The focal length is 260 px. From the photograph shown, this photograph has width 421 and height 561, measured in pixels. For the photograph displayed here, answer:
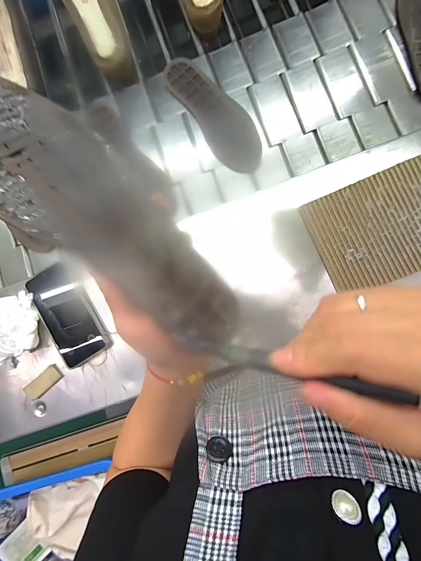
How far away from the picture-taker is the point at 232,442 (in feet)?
0.64

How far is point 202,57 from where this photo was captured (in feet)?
1.62

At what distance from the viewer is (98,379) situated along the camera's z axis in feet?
1.37

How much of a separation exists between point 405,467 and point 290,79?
0.57 meters

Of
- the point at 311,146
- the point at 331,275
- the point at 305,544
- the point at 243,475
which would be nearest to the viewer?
the point at 305,544

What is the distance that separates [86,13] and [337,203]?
1.850 ft

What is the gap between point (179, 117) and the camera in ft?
1.60

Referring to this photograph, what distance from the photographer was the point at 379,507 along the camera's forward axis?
6.03 inches

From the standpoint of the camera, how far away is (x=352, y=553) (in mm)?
142

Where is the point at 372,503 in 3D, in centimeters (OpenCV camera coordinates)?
(9.8, 13.5, 15.5)

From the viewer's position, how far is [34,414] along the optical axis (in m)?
0.42

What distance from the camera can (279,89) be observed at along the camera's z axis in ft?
1.54

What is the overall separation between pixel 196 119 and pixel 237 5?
1.885ft

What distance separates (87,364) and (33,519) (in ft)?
1.14

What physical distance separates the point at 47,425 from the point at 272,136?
62.2 centimetres

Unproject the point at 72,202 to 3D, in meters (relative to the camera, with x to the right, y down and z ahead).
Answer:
(-0.087, -0.049, 0.161)

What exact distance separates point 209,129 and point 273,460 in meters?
0.50

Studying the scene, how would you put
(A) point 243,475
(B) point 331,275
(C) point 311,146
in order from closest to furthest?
(A) point 243,475 < (B) point 331,275 < (C) point 311,146

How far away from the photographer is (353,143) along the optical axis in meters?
0.44

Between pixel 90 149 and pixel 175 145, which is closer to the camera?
pixel 90 149

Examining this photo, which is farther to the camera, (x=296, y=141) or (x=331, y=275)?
(x=296, y=141)

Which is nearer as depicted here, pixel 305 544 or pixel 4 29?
pixel 305 544

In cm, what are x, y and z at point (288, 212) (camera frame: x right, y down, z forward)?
(12.3, -10.7, 40.5)
